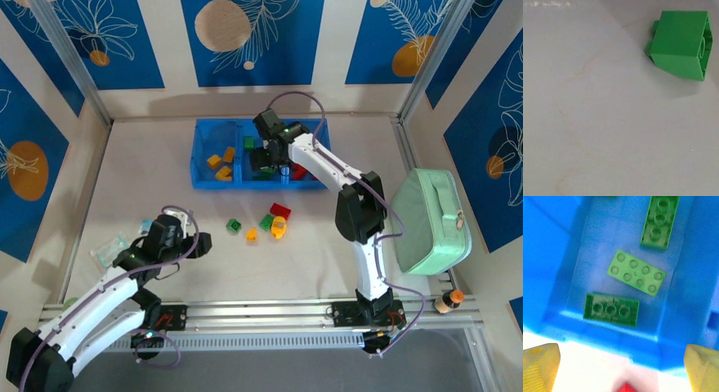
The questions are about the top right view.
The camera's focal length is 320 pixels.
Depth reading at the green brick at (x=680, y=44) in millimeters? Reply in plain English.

Somewhere near 183 millimetres.

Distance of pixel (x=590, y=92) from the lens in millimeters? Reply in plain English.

Looks like 180 millimetres.

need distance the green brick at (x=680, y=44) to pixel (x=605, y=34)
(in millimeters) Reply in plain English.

45 millimetres

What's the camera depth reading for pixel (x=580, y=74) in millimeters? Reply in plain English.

Looks like 180 millimetres.

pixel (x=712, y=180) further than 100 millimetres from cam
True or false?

True

